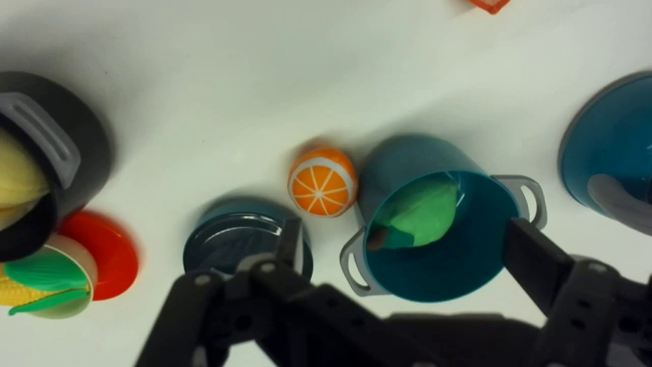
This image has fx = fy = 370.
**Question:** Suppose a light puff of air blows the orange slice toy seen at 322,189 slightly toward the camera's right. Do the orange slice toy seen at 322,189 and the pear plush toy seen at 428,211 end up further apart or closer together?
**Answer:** closer together

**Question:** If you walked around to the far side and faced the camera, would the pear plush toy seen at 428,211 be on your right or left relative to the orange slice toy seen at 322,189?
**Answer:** left

